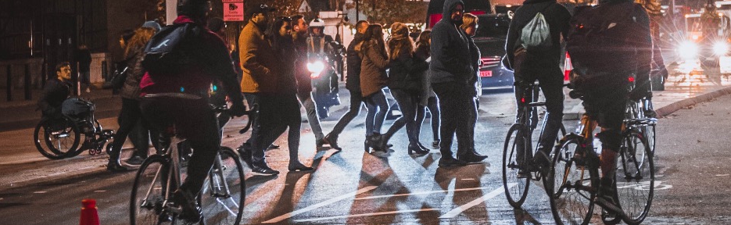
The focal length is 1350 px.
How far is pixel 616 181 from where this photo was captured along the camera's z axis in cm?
859

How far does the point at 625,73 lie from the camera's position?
864 centimetres

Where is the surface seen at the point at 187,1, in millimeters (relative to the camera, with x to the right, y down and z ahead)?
(-1088, -676, 8298)

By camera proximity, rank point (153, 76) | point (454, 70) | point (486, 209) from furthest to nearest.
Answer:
point (454, 70) → point (486, 209) → point (153, 76)

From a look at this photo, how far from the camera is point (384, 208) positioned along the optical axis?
10.2 metres

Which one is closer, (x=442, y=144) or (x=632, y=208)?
(x=632, y=208)

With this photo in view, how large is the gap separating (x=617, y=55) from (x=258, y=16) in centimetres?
535

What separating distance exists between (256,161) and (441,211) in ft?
11.6

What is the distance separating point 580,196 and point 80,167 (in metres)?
7.61

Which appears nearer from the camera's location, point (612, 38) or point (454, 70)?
point (612, 38)

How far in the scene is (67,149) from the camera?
626 inches

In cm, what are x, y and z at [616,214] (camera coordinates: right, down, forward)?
(159, 64, 852)

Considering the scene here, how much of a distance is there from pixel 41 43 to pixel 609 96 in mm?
30917

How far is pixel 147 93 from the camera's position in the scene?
8.14m

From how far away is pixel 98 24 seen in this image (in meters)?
41.1

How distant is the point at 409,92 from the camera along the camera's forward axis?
1481cm

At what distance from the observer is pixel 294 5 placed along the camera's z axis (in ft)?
142

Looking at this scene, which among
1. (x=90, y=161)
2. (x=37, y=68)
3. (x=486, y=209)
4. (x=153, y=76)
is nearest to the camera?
(x=153, y=76)

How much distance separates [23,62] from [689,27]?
37802mm

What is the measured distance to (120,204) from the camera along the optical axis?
430 inches

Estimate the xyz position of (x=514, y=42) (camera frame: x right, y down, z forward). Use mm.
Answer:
(1186, -556, 10716)

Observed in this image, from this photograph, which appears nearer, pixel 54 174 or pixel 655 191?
pixel 655 191

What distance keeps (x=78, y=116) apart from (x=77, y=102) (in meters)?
0.16
